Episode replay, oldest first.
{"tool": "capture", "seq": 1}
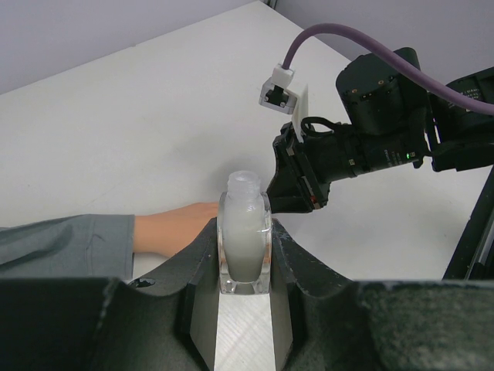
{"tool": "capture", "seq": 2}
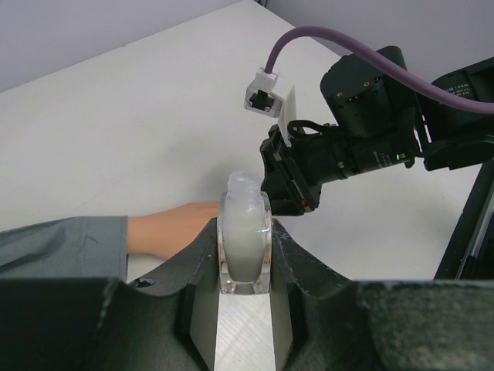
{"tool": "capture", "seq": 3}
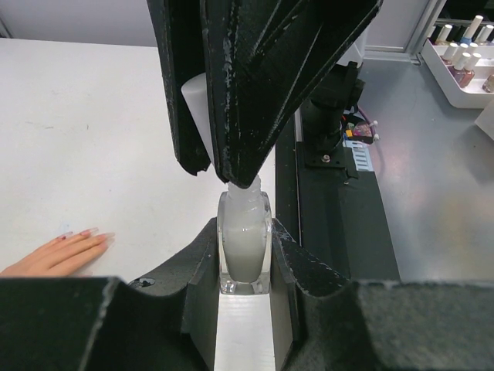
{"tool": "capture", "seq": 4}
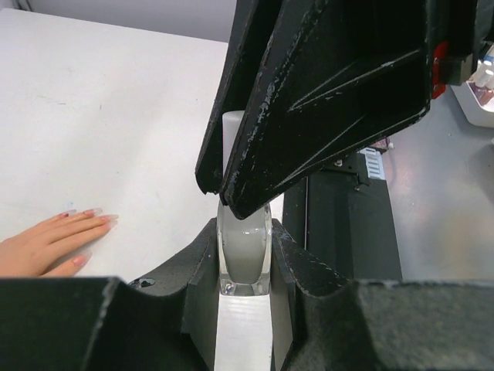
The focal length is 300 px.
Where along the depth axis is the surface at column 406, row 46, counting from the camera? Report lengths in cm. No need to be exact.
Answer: 10
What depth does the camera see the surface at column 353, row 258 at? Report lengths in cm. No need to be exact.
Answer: 41
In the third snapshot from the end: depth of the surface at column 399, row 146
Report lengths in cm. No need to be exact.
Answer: 26
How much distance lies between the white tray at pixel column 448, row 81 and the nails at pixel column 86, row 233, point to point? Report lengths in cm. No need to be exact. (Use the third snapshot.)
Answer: 74
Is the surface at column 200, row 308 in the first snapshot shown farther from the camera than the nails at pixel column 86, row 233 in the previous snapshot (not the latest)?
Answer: No.
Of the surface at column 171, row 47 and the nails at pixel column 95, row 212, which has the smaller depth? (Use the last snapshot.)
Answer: nails at pixel column 95, row 212
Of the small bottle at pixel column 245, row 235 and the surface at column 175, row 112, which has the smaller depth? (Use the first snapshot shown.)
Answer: small bottle at pixel column 245, row 235
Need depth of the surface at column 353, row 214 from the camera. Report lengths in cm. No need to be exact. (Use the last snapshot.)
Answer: 45
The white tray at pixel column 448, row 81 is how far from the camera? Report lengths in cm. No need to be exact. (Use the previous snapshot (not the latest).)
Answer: 63
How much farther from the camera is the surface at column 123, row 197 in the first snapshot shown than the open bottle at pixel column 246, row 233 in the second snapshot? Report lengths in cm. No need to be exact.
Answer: 32
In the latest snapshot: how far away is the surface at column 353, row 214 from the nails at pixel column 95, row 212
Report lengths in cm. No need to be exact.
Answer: 37
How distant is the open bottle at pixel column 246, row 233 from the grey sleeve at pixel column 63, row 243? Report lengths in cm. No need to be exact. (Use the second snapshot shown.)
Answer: 30
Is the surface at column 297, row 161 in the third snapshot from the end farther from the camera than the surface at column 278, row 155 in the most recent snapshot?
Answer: Yes.
